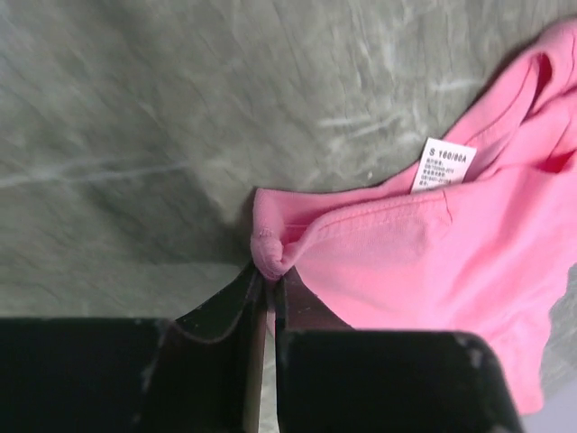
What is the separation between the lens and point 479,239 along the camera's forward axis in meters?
0.21

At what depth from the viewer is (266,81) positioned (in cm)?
11.2

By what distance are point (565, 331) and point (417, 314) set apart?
436mm

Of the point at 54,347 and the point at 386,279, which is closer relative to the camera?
the point at 54,347

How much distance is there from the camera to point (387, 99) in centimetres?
13.8

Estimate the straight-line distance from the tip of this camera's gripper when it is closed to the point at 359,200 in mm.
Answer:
47

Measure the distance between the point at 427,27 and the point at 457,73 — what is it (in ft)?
0.10

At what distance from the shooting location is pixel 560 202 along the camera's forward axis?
0.22 meters

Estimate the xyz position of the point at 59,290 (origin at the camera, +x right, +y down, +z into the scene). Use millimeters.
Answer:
(-76, 24, 116)

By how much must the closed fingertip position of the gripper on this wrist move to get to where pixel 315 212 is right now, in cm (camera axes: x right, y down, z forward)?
(1.8, -2.0, 0.0)

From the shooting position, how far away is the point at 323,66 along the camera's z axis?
0.12 meters

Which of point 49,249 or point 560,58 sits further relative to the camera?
point 560,58

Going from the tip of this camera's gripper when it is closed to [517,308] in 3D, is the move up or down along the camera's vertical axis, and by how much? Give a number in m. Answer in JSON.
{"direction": "down", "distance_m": 0.049}

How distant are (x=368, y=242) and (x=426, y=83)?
7.3 centimetres

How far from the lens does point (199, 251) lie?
0.13 meters

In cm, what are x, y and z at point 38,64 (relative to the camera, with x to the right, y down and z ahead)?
(-6.0, -3.7, 8.4)

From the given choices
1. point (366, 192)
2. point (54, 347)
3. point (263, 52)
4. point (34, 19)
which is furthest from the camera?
point (366, 192)

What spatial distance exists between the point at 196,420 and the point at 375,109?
0.408 feet

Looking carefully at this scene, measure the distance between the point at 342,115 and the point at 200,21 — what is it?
0.195 ft

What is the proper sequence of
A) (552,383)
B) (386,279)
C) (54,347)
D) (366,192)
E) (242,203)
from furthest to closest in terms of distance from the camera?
(552,383), (386,279), (366,192), (242,203), (54,347)

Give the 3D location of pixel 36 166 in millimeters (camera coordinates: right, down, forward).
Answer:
(-68, -14, 95)

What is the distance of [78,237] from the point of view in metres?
0.11

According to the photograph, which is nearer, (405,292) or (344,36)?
(344,36)

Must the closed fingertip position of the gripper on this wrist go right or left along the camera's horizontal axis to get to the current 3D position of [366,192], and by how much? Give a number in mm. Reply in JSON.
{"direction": "right", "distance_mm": 41}

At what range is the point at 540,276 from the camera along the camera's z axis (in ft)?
0.81

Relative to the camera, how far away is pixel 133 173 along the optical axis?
0.354 ft

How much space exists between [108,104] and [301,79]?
0.06m
